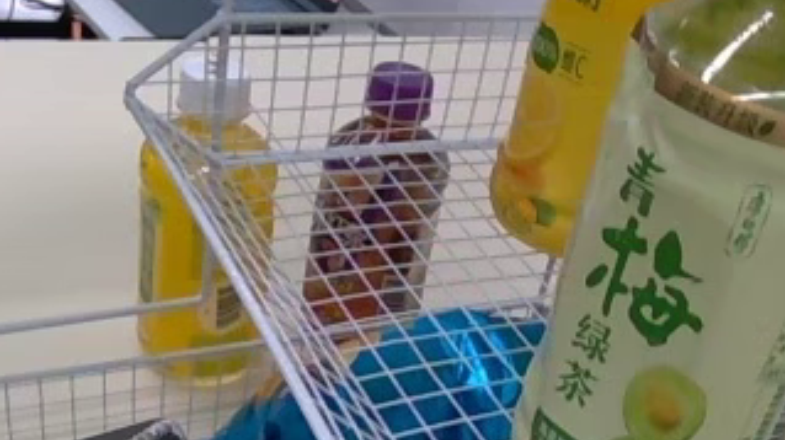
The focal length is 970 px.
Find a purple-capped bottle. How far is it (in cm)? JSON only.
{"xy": [380, 197], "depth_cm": 43.0}
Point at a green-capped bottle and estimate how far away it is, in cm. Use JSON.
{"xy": [769, 121], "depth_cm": 16.4}
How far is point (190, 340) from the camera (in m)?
0.434
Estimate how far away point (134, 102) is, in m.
0.310
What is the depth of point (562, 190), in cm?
31.2
